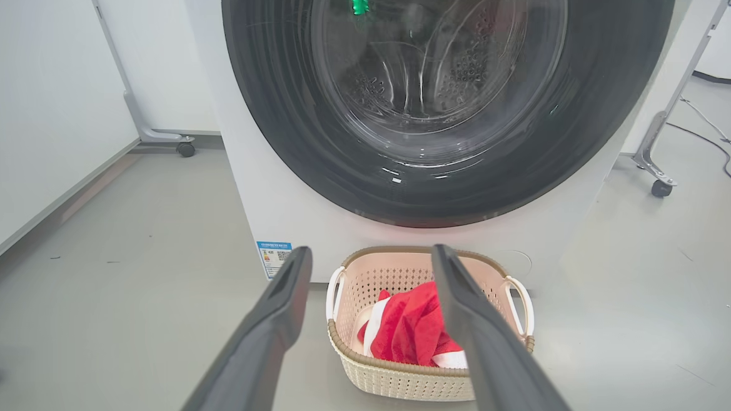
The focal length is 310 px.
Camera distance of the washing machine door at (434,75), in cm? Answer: 41.4 cm.
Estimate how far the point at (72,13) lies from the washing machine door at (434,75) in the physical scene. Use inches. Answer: 36.9 in.
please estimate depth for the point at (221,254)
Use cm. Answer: 68.7 cm.
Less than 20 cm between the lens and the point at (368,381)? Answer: No.
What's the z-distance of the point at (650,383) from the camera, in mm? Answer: 467 mm.
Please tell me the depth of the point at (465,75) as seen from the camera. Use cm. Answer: 40.5 cm.
